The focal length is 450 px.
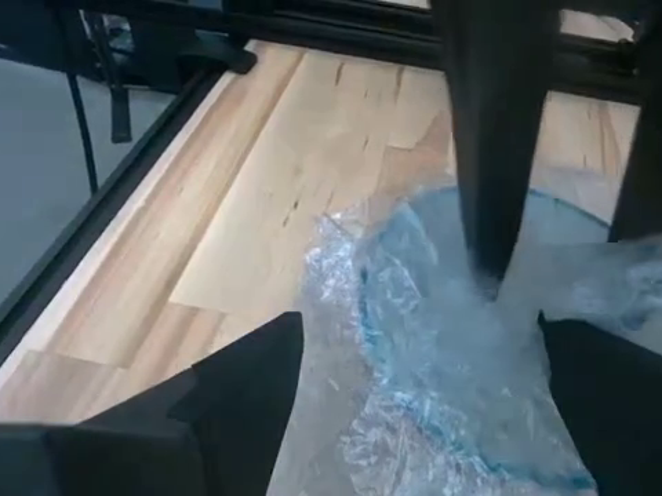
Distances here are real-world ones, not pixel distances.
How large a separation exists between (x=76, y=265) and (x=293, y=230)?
11.1 centimetres

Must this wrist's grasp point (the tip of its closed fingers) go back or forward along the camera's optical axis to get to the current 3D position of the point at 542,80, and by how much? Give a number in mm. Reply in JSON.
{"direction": "back", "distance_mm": 39}

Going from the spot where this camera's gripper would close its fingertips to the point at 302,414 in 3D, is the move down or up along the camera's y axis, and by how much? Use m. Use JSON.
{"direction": "down", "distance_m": 0.051}

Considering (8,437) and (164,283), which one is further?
(164,283)

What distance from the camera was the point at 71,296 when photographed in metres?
0.229

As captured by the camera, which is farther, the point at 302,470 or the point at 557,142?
the point at 557,142

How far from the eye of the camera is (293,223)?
0.259 m

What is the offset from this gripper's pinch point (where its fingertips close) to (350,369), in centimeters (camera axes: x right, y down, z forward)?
(-1.3, 3.5, 9.2)

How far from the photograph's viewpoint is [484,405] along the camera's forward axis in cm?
9.6

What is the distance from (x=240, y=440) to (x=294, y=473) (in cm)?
12.0

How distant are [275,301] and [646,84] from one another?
0.179 m

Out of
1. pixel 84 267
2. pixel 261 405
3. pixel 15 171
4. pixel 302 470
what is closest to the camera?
pixel 261 405

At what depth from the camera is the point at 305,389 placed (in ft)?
0.648

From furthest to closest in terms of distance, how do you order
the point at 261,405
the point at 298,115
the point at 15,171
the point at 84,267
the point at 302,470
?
the point at 15,171
the point at 298,115
the point at 84,267
the point at 302,470
the point at 261,405

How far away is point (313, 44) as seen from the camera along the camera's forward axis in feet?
1.268

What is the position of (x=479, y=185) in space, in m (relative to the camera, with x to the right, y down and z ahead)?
(0.028, -0.012, 0.081)

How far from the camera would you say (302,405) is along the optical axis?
19.3 centimetres

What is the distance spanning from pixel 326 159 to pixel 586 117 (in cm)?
21.0

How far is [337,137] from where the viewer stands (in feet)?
1.022

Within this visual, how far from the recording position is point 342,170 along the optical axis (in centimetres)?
28.9

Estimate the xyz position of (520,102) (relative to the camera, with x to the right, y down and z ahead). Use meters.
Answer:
(0.031, -0.024, 0.071)

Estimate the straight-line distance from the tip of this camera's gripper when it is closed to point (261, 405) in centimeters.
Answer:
4.5

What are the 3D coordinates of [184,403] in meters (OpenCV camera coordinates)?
(-0.020, 0.021, 0.064)

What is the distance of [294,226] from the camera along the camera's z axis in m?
0.259

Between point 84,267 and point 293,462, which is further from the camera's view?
point 84,267

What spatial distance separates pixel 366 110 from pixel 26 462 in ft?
1.057

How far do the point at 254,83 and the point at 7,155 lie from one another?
4.748 ft
